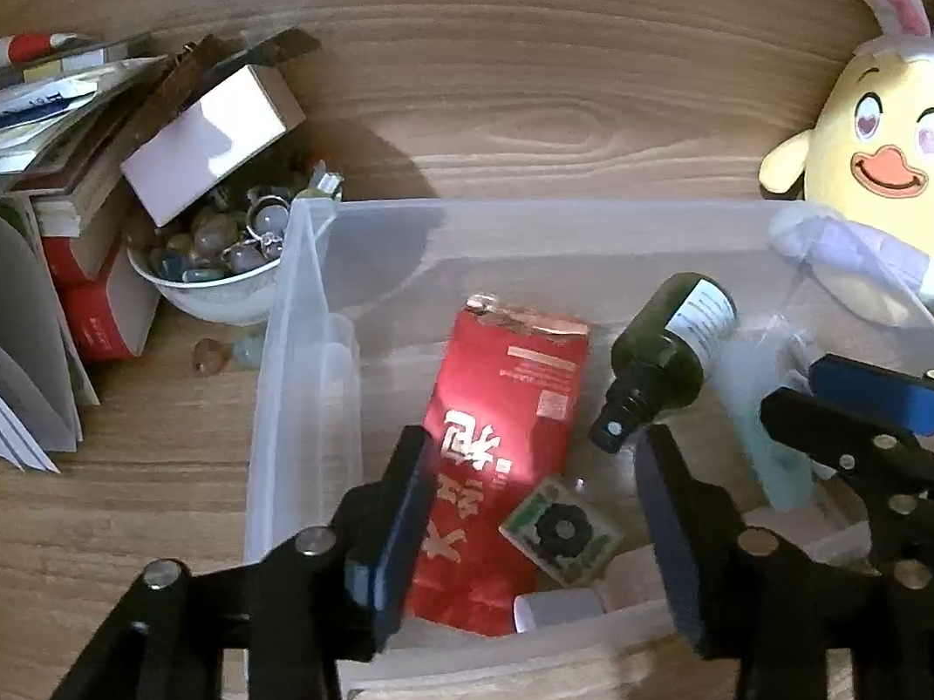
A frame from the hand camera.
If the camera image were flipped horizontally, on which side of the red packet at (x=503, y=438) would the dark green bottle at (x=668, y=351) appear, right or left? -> left
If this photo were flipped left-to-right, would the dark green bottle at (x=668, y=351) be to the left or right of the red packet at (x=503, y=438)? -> left
